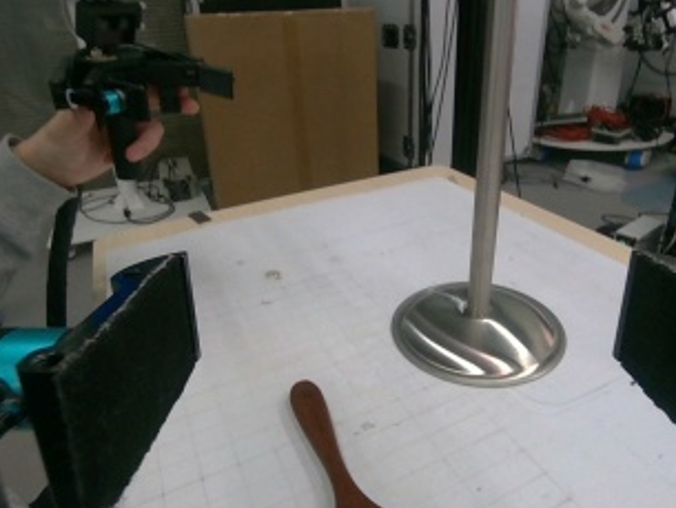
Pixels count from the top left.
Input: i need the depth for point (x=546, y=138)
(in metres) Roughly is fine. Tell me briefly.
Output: 2.8 m or so.
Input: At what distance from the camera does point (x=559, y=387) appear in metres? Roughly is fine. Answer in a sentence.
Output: The depth is 0.3 m.
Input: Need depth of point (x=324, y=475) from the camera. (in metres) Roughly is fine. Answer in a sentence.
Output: That's 0.3 m.
